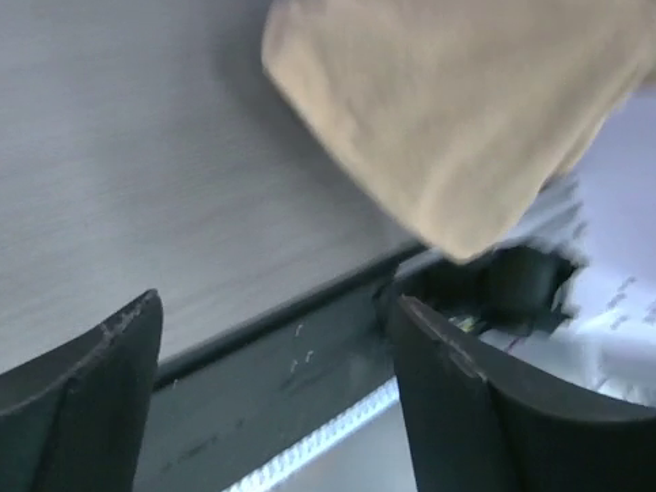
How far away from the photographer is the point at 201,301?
418 mm

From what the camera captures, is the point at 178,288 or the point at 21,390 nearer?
the point at 21,390

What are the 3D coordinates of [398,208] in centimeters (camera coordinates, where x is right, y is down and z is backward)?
(5.8, -3.1, -44.9)

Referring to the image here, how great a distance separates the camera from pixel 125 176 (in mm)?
379

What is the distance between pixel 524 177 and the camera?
1.312 feet

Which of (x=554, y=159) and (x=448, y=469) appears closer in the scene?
(x=448, y=469)

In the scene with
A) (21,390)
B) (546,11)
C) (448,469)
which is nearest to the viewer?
(21,390)

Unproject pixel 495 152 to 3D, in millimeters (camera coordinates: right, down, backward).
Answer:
(120, -67, -393)

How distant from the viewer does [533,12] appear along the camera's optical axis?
345 millimetres

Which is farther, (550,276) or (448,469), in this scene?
(550,276)

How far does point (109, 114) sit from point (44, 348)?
0.169 metres

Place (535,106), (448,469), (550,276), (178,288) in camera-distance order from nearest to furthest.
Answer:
(448,469) < (535,106) < (178,288) < (550,276)

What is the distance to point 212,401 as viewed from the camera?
0.424 meters

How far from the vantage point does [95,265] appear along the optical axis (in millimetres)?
369

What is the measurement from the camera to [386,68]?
0.362 metres

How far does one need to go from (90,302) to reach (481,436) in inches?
13.41

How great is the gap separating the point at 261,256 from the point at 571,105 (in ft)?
0.844

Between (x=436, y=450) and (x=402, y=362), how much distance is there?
0.030 metres

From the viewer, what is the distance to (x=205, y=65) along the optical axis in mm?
414

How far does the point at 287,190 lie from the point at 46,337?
0.222 metres

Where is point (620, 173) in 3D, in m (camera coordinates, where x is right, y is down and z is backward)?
(0.373, -0.093, -0.703)

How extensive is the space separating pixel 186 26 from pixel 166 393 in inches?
11.16

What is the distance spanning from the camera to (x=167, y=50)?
0.395 meters
